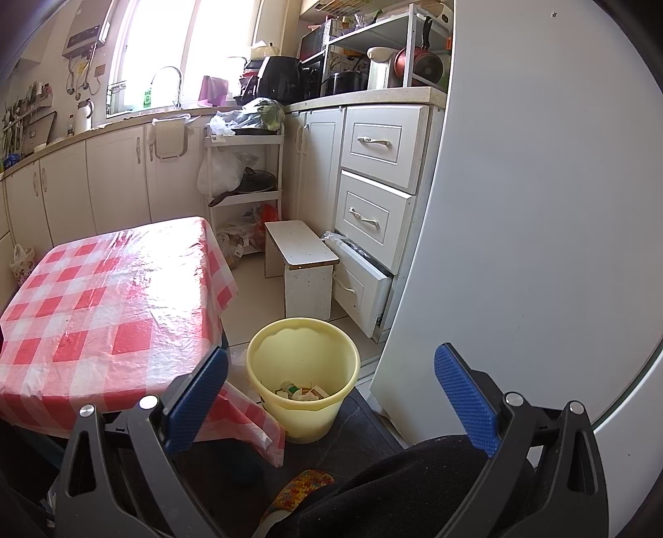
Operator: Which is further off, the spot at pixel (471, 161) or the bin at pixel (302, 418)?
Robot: the bin at pixel (302, 418)
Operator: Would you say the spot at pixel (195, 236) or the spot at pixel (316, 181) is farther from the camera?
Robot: the spot at pixel (316, 181)
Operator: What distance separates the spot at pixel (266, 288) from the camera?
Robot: 41.2in
